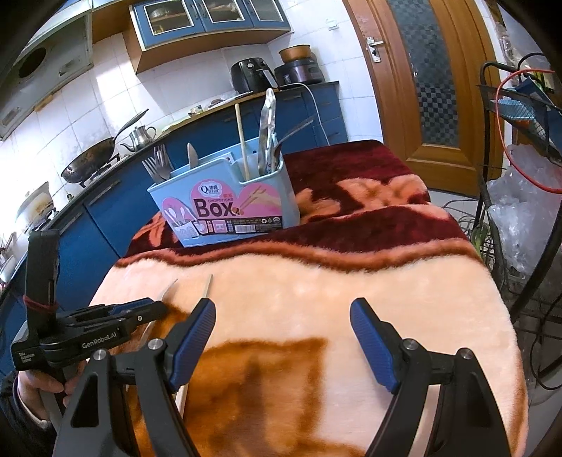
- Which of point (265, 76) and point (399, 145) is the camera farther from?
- point (399, 145)
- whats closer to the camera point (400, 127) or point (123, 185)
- point (123, 185)
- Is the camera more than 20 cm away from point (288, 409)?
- no
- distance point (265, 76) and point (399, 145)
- 93.7 cm
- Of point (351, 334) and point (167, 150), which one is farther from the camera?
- point (167, 150)
